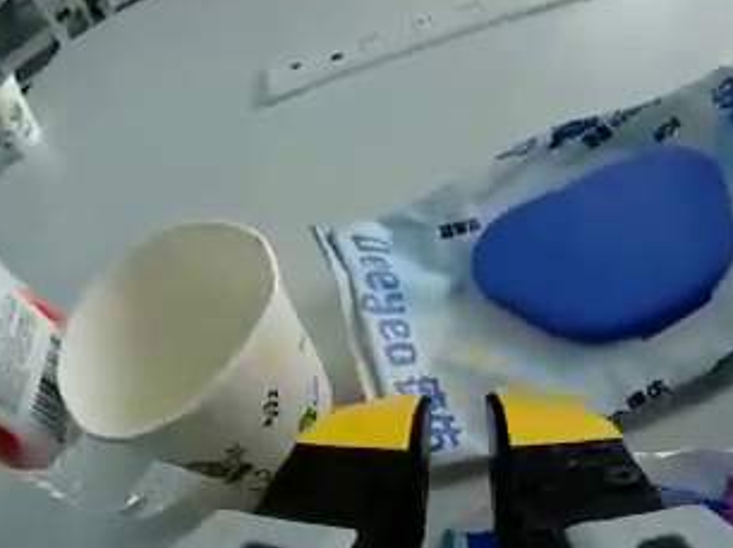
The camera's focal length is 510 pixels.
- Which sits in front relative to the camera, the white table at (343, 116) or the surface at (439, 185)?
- The surface at (439, 185)
